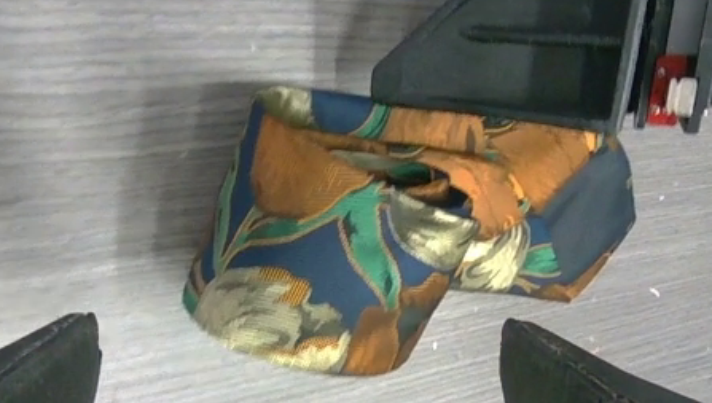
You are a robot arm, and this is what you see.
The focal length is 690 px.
Query: Which is further into the scene, point x=679, y=220 or point x=618, y=34?
A) point x=618, y=34
B) point x=679, y=220
Result: B
Query: Which is further into the scene, point x=708, y=348 or point x=386, y=89?
A) point x=708, y=348
B) point x=386, y=89
Result: A
Query: Which is further into the scene, point x=677, y=295 or point x=201, y=101?
A) point x=677, y=295
B) point x=201, y=101
Result: A
Query: What's the distance from my viewpoint to point x=653, y=303?
A) 370 mm
B) 1115 mm
C) 642 mm
D) 213 mm
Result: A
Query: What is the Euclidean distance between point x=618, y=34 and point x=708, y=348?
A) 143 mm
B) 279 mm
Result: B
